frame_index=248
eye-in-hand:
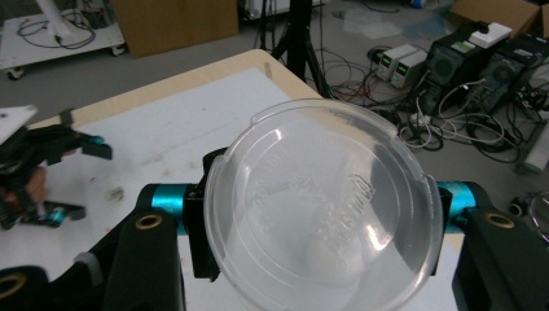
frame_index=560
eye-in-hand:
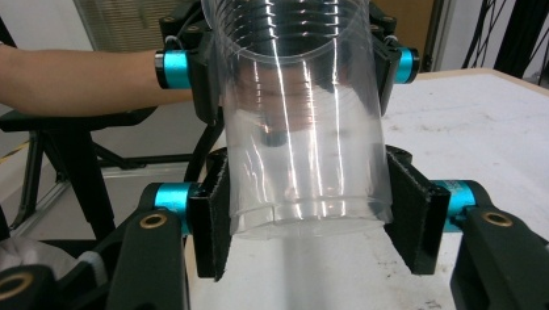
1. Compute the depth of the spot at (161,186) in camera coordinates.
0.08m
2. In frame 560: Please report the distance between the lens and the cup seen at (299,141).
0.08m
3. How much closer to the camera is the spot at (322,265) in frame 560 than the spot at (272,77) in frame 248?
0.41m
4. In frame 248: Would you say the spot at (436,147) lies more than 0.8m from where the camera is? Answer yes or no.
yes
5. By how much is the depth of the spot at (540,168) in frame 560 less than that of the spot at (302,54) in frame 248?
1.15m
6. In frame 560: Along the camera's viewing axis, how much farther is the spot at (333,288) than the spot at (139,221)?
0.13m
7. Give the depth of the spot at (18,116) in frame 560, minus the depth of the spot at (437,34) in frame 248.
-1.67m
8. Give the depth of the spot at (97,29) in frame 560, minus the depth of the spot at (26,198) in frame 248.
1.83m
